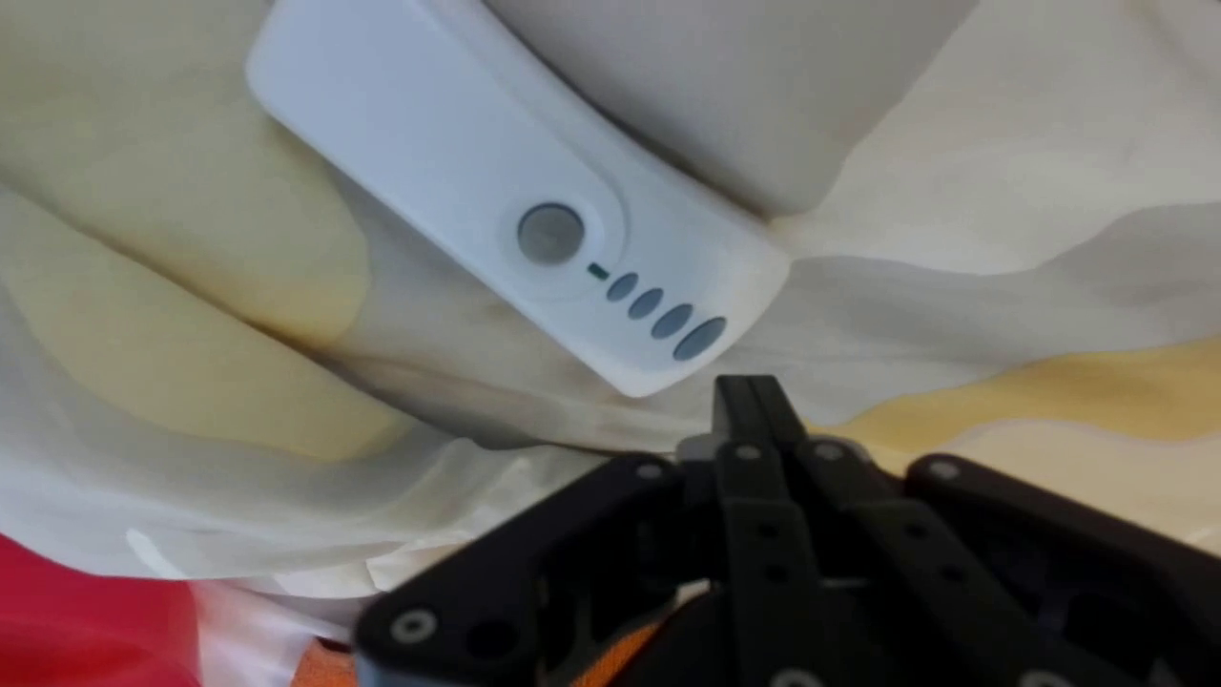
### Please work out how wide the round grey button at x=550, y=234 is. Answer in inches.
0.6

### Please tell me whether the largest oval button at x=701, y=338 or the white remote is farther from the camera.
largest oval button

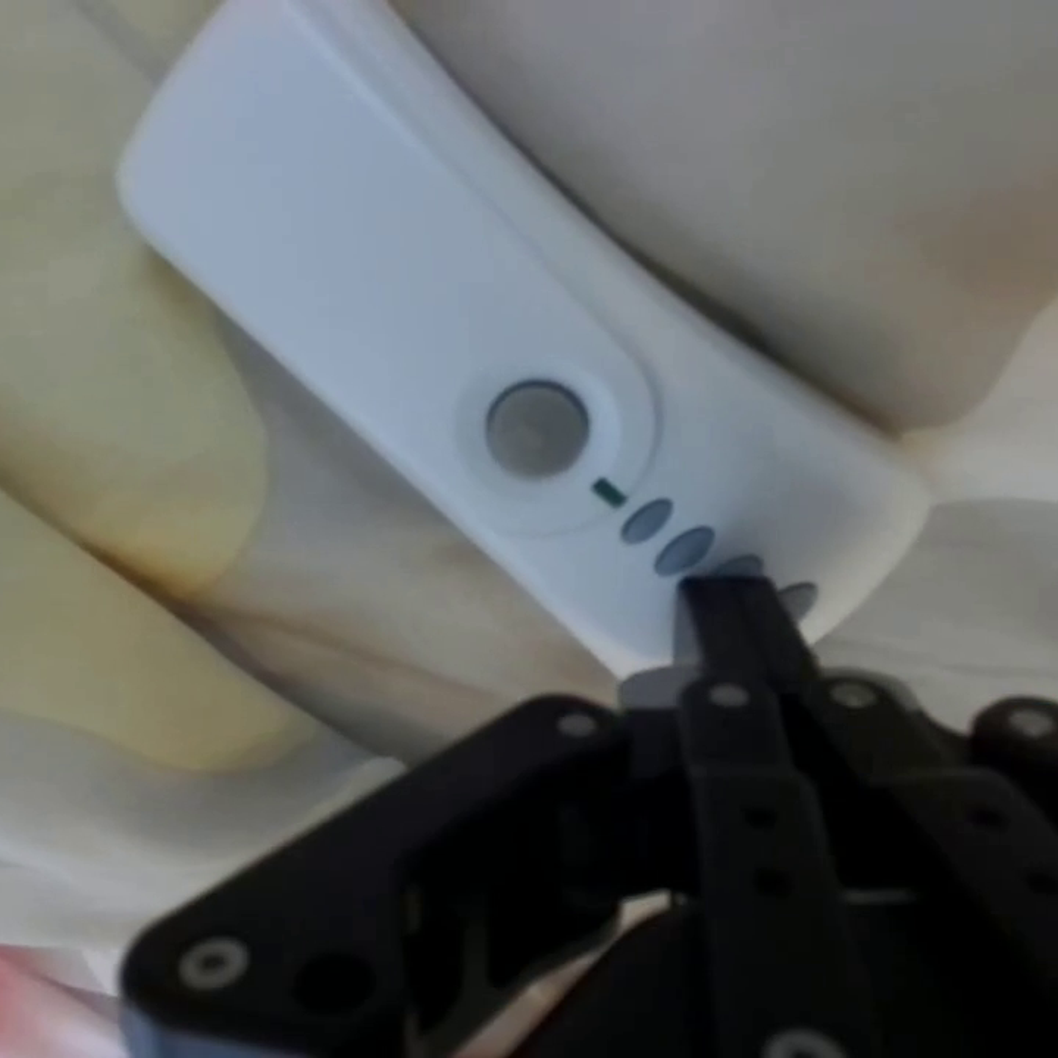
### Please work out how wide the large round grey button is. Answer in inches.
0.6

